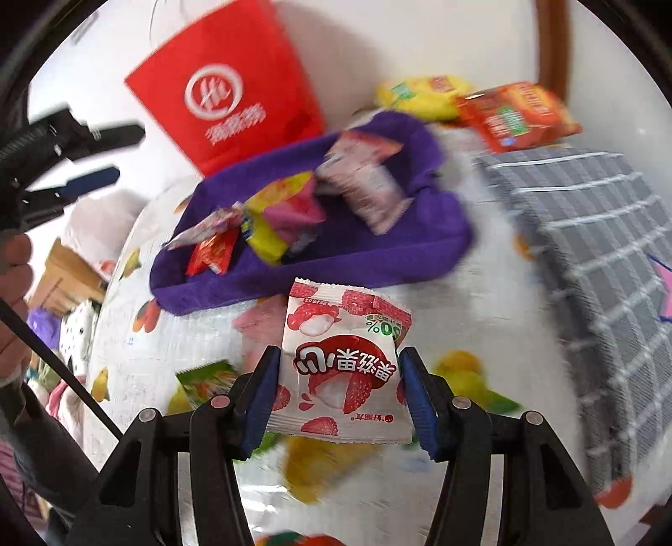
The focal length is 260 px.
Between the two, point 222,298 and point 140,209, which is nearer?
point 222,298

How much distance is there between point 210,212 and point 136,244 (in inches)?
9.80

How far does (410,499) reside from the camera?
12.4 centimetres

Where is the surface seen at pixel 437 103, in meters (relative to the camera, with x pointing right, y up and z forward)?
(0.139, 0.265, 0.288)

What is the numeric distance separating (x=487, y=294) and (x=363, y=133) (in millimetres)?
215

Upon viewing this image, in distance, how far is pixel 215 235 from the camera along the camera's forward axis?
25.3 cm

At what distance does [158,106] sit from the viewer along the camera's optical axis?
0.238 meters

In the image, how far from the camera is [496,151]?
235 mm

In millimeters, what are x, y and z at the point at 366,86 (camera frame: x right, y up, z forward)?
(46, 357, 361)

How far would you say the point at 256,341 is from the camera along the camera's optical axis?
0.199 m

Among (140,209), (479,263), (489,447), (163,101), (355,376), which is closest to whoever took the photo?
(489,447)

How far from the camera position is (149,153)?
40.3 centimetres

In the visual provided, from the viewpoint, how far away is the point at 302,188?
0.243 metres

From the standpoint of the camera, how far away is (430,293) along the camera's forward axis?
0.642 feet

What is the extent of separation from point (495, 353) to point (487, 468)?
0.443 ft

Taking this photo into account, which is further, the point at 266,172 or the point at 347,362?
the point at 266,172

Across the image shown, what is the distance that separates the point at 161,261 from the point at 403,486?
0.341 metres

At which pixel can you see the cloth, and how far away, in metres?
(378, 261), 0.188 metres
